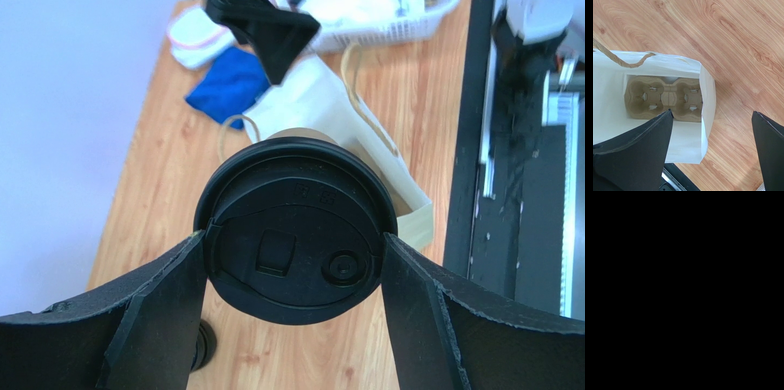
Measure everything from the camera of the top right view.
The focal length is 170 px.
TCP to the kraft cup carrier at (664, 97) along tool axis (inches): 6
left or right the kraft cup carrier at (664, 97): left
